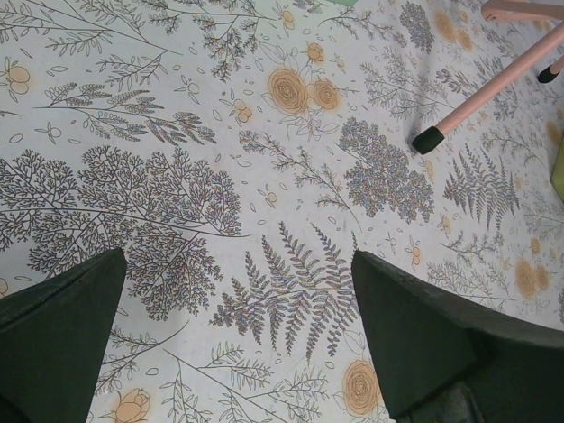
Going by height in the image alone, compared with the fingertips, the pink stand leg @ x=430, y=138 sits higher.
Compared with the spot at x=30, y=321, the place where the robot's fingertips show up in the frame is higher.
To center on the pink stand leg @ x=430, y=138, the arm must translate right.
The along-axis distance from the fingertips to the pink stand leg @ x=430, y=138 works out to 21 centimetres.
